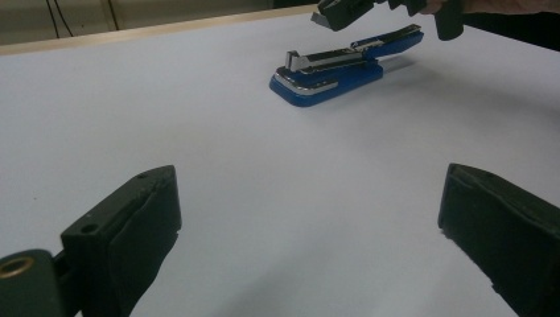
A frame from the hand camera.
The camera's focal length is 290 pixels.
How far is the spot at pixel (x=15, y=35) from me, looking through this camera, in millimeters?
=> Close to 1056 millimeters.
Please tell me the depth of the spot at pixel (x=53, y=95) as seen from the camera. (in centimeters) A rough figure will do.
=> About 25 centimeters.
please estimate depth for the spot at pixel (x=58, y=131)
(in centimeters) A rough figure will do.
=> About 22 centimeters from the camera.
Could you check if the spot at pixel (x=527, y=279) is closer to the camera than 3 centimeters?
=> no
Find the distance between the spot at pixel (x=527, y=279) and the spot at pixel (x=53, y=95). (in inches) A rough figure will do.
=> I'd say 13 inches.
